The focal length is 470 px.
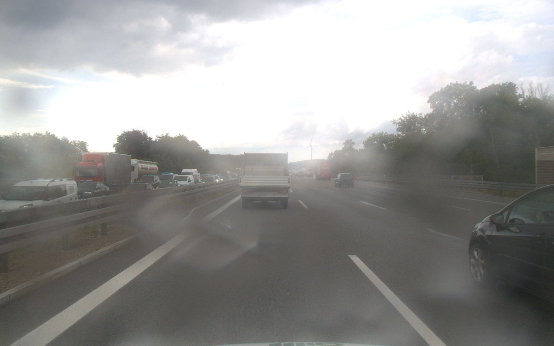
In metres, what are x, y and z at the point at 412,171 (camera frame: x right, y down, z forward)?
(19.97, 0.19, 70.85)

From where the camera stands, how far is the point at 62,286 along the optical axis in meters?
6.13

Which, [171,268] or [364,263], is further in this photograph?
[364,263]

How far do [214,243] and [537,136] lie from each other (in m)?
73.7

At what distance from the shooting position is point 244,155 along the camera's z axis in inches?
786

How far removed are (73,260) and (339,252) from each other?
4.73 m

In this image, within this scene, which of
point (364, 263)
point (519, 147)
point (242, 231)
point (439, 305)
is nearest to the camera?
point (439, 305)

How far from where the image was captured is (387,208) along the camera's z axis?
67.3 feet

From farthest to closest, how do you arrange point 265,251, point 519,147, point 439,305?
point 519,147, point 265,251, point 439,305

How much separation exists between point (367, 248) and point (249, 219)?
6220 mm

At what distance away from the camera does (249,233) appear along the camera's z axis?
11.7 m

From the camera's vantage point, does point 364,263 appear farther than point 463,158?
No

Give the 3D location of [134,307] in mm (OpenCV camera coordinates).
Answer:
(-1658, 1480, 5271)

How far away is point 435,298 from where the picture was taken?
5.76 metres

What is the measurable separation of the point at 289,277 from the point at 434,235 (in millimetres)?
5996

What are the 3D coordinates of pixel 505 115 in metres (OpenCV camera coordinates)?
(34.45, -8.00, 71.83)

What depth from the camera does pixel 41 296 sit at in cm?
566

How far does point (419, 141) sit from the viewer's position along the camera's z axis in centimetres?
7607

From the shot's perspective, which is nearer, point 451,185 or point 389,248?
point 389,248

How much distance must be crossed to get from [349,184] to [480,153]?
30.1 metres

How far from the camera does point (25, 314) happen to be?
5.03m

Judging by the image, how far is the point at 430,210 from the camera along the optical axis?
1934 cm

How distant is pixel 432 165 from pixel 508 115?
44.9 ft
